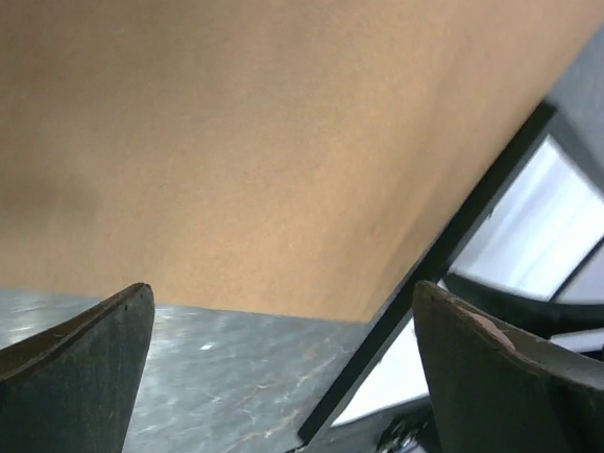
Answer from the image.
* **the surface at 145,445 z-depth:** 267 millimetres
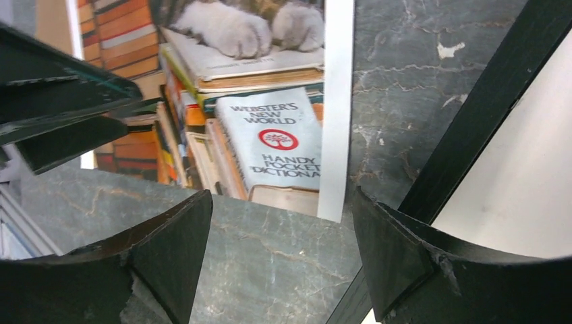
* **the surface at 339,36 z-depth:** 157 millimetres
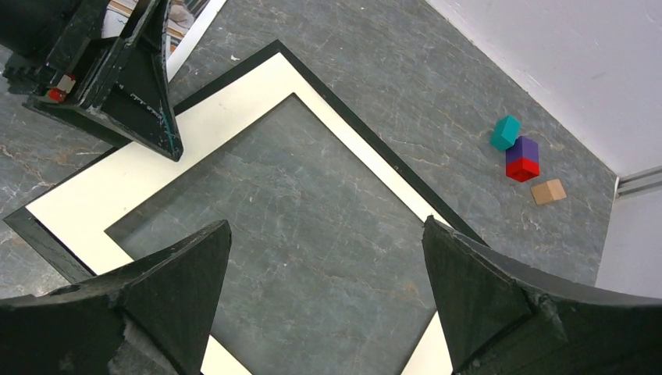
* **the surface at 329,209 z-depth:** 394 millimetres
